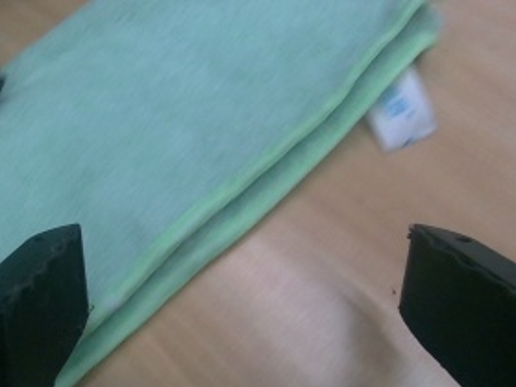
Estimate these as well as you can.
the small white tag aperture needed	2.2 cm.
Distance (the cloth located at x=178, y=106, the small white tag located at x=400, y=117)	8.0 cm.
measured depth of the small white tag	14.3 cm.
